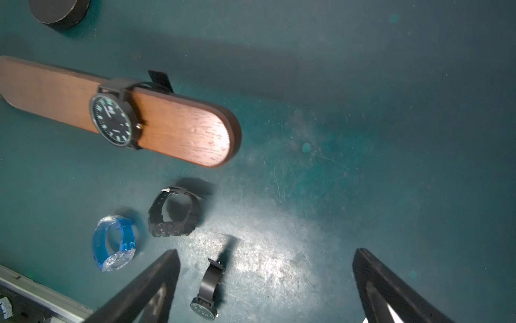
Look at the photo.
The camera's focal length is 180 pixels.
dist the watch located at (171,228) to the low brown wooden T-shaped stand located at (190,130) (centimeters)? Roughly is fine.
17 centimetres
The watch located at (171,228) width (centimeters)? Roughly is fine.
8 centimetres
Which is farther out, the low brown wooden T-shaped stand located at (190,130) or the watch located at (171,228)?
The watch
